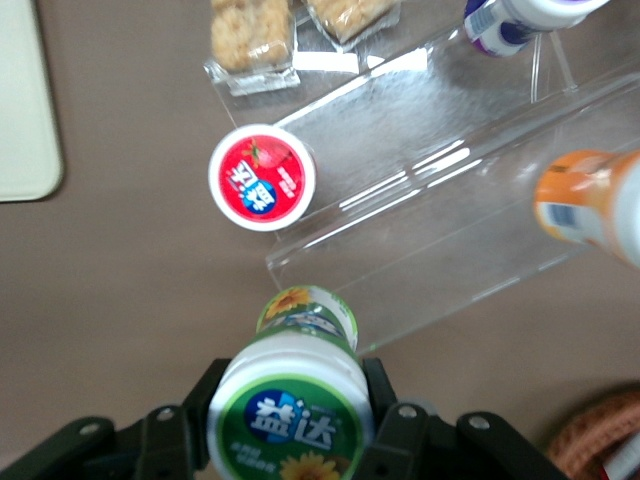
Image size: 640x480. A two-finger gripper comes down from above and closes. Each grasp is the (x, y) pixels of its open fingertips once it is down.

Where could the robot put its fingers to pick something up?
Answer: [[262, 111], [281, 241]]

